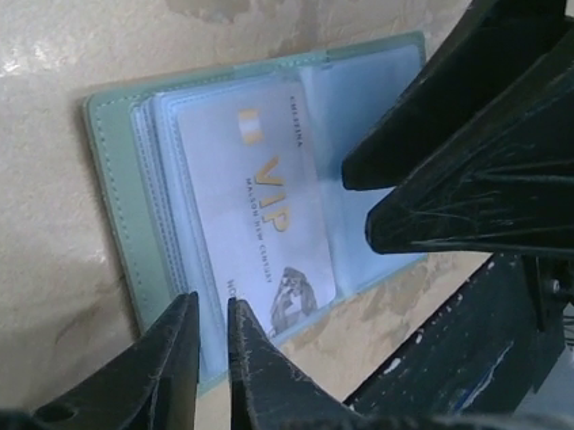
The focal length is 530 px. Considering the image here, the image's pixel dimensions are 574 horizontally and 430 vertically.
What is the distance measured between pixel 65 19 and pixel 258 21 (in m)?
0.074

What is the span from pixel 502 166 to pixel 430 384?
0.592ft

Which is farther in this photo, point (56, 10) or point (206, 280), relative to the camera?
point (206, 280)

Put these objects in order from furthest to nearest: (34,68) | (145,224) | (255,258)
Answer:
(255,258), (145,224), (34,68)

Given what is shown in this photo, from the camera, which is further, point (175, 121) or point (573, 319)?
point (573, 319)

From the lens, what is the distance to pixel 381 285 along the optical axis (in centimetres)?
26.2

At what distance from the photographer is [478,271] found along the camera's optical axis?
0.337 metres

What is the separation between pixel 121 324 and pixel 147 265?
2.0cm

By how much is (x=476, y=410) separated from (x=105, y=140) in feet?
0.933

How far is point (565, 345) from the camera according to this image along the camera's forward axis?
439mm

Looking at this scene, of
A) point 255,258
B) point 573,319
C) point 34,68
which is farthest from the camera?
point 573,319

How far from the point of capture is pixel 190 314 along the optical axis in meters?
0.132

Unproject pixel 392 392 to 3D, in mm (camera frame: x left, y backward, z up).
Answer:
(-52, -268, -89)

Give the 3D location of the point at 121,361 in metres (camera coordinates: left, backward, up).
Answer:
(0.030, -0.094, -0.027)

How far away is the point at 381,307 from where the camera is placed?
26.3 centimetres

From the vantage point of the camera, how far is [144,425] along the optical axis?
0.225 ft

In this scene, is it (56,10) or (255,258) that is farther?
(255,258)

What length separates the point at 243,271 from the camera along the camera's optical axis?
17.7cm

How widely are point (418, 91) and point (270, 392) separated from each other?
0.445 ft

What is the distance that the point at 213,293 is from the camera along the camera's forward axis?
0.170m

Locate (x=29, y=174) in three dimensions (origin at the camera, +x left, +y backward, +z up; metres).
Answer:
(0.069, -0.136, 0.011)

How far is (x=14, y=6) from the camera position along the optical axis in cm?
13.1
